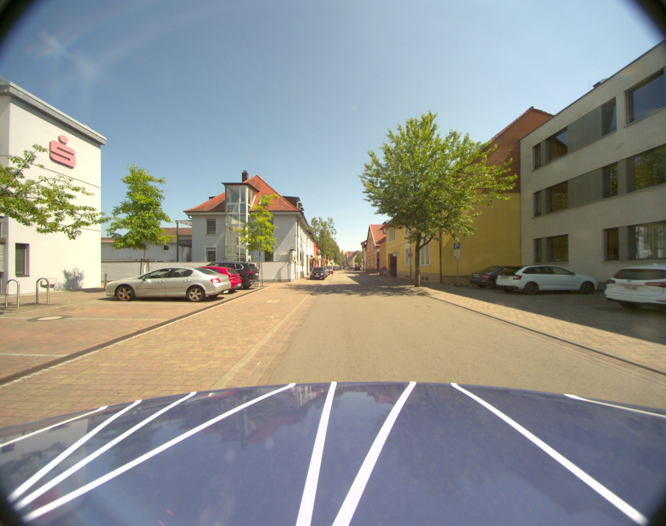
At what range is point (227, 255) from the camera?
2352 cm

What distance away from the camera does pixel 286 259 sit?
24838 millimetres

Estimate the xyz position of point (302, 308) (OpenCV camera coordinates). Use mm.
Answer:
(-1273, 1688, 9219)

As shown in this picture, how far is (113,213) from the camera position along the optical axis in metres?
11.8

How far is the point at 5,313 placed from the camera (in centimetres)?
738

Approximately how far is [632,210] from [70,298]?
26.3 meters

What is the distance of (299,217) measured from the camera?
25880 mm

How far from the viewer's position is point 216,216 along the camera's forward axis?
24.7m

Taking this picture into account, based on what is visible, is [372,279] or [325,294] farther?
[372,279]

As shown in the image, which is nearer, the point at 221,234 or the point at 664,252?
the point at 664,252

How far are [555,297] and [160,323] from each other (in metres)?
16.0

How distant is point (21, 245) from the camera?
35.6 ft

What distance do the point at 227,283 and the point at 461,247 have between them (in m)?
15.2

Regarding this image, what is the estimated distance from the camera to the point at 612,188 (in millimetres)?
13024

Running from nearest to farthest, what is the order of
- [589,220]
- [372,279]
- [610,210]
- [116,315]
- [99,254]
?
[116,315] < [610,210] < [589,220] < [99,254] < [372,279]

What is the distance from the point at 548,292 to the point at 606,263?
2.99 m

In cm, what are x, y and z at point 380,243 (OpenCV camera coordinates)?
(777, -368, 3919)

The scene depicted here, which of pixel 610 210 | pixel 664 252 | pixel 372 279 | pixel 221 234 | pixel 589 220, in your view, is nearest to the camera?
pixel 664 252

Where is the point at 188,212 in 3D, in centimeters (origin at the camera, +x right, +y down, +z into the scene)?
(-1539, -564, 2468)

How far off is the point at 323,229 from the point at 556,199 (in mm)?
22364

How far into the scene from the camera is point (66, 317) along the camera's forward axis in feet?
23.3

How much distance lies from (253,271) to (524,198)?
20.0 meters

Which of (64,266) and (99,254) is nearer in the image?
(64,266)
